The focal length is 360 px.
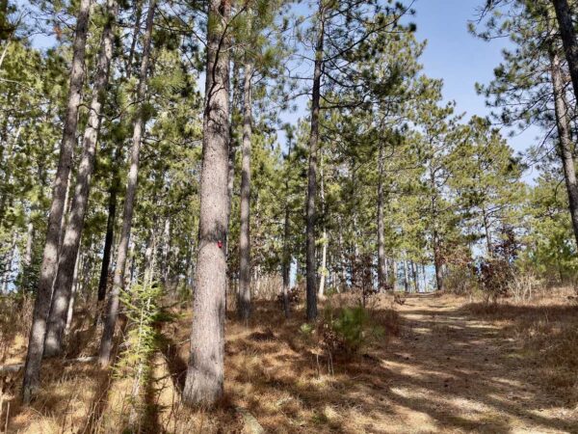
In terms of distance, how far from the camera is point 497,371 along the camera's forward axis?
597 centimetres

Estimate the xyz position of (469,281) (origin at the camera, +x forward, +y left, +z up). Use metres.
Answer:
(15.47, -7.83, -2.78)

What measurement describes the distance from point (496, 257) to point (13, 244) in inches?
1177

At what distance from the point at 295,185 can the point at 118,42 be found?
763cm

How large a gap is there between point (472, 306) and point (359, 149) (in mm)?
6403

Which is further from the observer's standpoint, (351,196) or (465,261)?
(465,261)

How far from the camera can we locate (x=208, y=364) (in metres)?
4.38

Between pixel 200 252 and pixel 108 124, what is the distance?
4.95 m

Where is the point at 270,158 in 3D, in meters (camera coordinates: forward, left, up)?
(14.71, 0.77, 2.40)

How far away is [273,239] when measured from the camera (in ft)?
72.1

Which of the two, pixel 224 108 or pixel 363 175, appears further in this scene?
pixel 363 175

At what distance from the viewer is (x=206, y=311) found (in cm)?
455

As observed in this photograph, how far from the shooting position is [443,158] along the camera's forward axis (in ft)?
64.4

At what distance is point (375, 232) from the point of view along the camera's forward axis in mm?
26016

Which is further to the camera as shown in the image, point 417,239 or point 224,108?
point 417,239

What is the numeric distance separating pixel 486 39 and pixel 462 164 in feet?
41.7

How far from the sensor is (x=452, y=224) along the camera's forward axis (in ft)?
65.0

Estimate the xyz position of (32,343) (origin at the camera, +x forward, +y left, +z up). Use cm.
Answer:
(451, 325, -160)

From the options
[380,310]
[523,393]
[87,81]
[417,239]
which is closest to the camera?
[523,393]

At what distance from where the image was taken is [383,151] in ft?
59.2

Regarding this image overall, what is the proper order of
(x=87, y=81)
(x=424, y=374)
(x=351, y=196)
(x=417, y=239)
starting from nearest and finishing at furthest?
(x=424, y=374) → (x=87, y=81) → (x=351, y=196) → (x=417, y=239)

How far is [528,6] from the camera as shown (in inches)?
301

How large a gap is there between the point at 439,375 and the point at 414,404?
1370 millimetres
